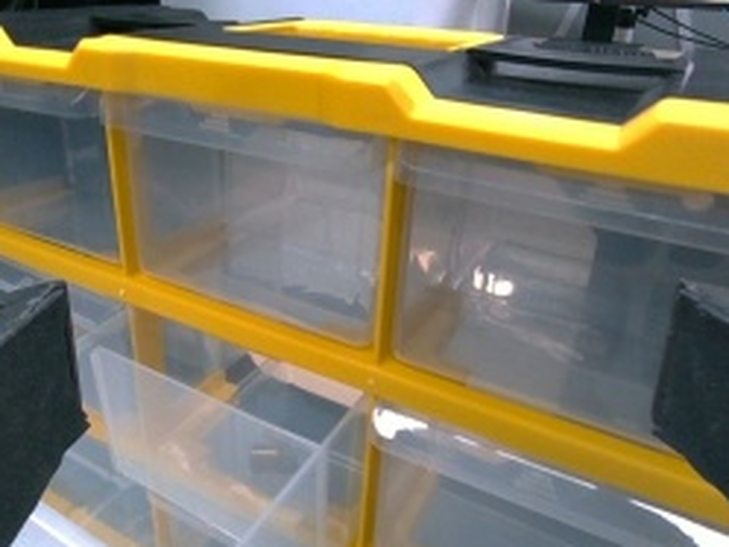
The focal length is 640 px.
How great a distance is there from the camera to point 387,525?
10.03 inches

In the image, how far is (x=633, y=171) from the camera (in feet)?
0.514

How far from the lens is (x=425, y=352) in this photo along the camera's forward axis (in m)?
0.219

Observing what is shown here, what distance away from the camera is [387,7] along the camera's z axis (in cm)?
139.1

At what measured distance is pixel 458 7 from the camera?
1605mm

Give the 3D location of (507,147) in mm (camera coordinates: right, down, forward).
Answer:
(37, -33, 168)

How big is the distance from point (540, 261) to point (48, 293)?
139 mm

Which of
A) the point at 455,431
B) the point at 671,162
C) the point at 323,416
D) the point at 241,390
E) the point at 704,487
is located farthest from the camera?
the point at 241,390

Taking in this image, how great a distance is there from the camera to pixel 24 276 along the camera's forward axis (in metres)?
0.302

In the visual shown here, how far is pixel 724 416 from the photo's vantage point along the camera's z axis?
88 millimetres

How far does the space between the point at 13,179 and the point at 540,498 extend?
0.884 feet

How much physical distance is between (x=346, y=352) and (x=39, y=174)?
0.171 meters

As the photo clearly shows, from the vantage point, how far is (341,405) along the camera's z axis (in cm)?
24.4

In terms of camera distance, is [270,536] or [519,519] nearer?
[270,536]

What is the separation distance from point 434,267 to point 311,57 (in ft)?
0.253

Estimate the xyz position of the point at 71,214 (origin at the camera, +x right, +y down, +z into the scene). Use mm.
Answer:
(-135, -27, 282)

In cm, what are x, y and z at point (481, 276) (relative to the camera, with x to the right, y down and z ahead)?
(3.5, 0.1, 19.8)

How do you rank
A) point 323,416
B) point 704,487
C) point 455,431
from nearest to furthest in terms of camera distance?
point 704,487 → point 455,431 → point 323,416

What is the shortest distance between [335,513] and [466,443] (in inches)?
2.45

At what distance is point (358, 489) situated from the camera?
0.833ft

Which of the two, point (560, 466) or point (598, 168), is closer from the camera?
point (598, 168)

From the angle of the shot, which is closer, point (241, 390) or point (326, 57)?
point (326, 57)

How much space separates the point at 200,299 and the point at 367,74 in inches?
4.92
